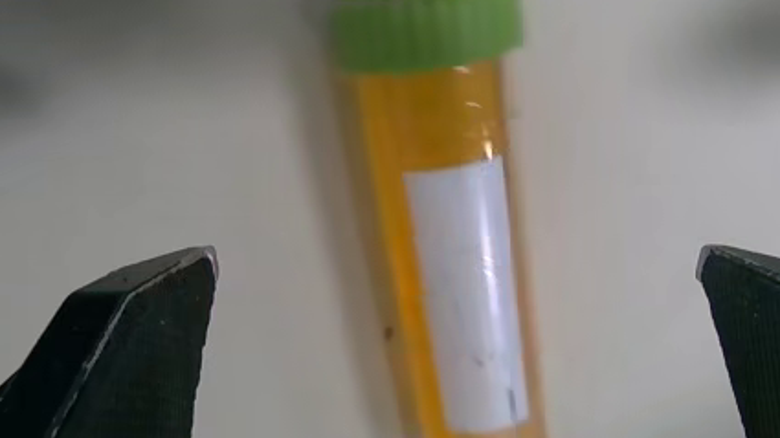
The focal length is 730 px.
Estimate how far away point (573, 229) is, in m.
0.17
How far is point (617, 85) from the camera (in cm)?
16.7
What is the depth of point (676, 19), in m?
0.17
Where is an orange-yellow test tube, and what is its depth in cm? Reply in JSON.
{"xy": [419, 52], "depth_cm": 13.0}
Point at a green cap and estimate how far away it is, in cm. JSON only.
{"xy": [459, 22], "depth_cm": 12.9}
